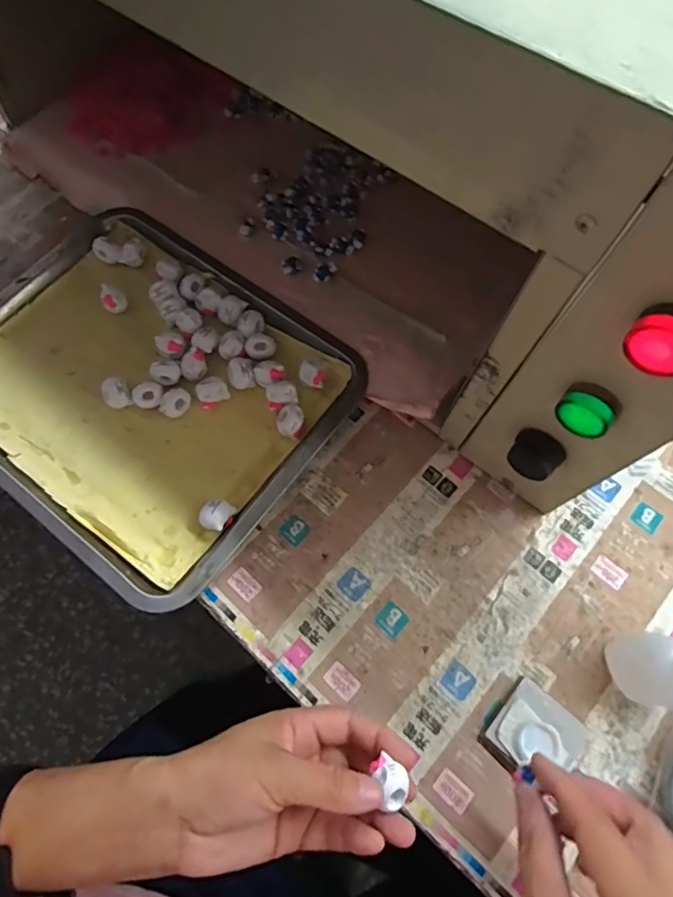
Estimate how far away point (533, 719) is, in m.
0.348
